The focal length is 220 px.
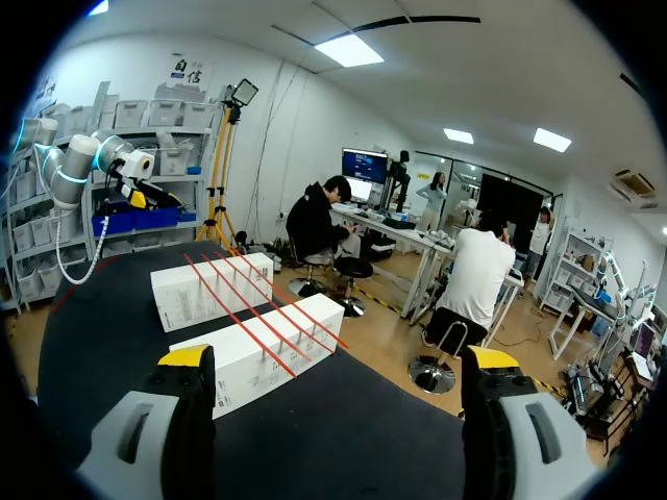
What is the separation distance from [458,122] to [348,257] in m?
3.32

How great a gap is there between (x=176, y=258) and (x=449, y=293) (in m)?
1.35

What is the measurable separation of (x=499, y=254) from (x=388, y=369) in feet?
3.36

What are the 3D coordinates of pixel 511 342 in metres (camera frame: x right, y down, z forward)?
(1.855, 0.942, 1.684)

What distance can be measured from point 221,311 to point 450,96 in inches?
134.48

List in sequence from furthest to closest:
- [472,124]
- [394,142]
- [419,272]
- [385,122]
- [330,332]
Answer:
[394,142]
[385,122]
[472,124]
[419,272]
[330,332]

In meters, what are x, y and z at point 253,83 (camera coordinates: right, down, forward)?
(-1.018, -2.044, 1.890)

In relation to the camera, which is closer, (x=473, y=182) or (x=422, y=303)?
(x=422, y=303)

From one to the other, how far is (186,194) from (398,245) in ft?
11.50

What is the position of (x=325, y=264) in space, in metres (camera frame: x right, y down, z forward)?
(-0.109, 0.077, 1.816)

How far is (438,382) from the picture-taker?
120.2 centimetres

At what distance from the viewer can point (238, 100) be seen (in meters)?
1.37

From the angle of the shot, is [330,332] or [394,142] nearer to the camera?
[330,332]

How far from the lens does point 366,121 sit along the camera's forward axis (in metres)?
3.63

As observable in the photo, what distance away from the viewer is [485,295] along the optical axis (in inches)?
40.44

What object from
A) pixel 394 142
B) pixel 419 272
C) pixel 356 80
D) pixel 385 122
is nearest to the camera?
pixel 419 272

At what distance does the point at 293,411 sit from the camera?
10.36 inches

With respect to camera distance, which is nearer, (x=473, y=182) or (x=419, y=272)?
(x=419, y=272)

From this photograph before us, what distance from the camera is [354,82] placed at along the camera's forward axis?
8.539 ft

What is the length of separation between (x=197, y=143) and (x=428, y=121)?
13.102 ft

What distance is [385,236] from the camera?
11.705 ft

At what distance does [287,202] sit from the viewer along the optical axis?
119.87 inches

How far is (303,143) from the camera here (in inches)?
112.37
